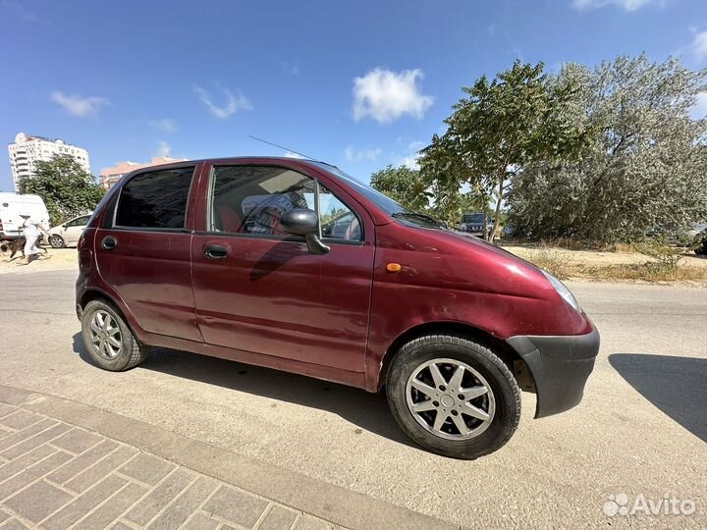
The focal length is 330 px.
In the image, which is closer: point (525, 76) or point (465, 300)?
point (465, 300)

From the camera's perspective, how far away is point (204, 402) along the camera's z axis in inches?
105

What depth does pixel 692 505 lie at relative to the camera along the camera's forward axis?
5.51 ft

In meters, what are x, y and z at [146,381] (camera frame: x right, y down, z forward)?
(-1.93, 1.08, 3.04)

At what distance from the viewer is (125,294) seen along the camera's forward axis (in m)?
2.93

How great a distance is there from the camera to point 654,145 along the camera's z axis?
15.2 metres

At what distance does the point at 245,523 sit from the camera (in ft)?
5.14

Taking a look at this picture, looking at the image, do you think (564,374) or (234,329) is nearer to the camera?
(564,374)

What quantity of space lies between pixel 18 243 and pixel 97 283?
1366 cm

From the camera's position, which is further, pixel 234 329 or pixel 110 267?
pixel 110 267

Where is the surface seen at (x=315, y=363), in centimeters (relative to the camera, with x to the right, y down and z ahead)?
(-27, 70, 232)

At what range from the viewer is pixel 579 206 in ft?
54.2

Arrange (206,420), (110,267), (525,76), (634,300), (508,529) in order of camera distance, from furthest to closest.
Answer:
(525,76) → (634,300) → (110,267) → (206,420) → (508,529)

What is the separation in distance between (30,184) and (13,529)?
34606mm

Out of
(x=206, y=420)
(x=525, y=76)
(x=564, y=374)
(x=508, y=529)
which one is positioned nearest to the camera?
(x=508, y=529)

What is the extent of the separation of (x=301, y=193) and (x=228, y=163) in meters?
0.73

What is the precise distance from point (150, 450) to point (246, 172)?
2.03 metres

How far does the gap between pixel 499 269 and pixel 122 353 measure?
11.2 ft

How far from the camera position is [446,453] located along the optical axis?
206 centimetres

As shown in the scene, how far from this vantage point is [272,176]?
100 inches

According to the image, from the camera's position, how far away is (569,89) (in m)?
9.27

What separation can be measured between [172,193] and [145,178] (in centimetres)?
49

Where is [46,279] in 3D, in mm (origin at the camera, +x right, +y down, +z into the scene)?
(-8270, 384, 8781)
